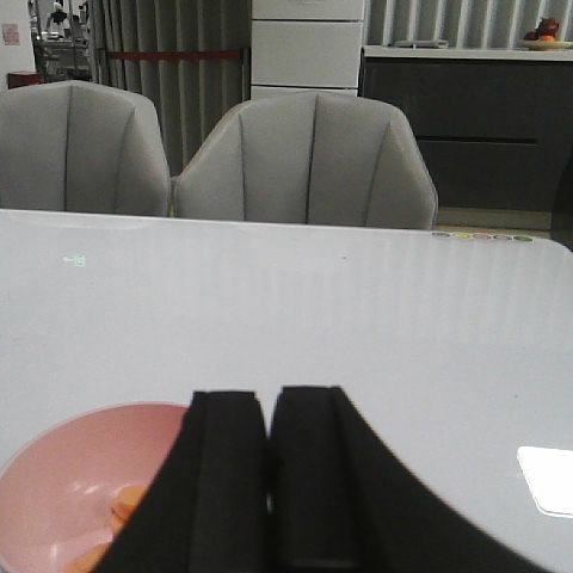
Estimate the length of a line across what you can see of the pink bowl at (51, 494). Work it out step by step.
True span ≈ 6.6 cm
Edges: (55, 426), (110, 515)
Span in pixels = sqrt((110 - 55)^2 + (515 - 426)^2) = 105 px
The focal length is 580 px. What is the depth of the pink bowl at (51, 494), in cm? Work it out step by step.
Distance from the camera = focal length * true span / span in pixels = 580 * 6.6 / 105 = 36.5 cm
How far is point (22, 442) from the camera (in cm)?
43.2
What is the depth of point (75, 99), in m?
1.19
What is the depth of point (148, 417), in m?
0.40
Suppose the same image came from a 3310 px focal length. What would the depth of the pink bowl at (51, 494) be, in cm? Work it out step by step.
Distance from the camera = focal length * true span / span in pixels = 3310 * 6.6 / 105 = 208.1 cm
